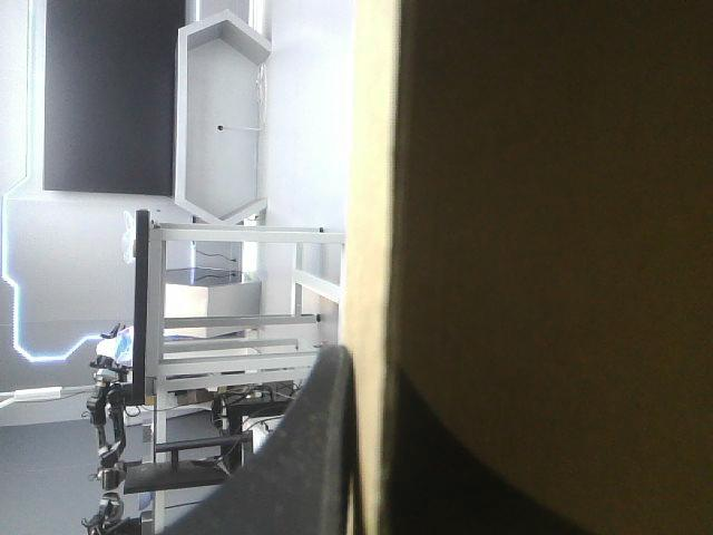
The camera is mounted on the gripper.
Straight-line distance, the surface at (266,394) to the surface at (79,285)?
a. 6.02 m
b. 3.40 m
b
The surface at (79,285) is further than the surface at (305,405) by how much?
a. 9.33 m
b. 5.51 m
b
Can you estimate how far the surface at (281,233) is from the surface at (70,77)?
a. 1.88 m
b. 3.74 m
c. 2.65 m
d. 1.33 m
b
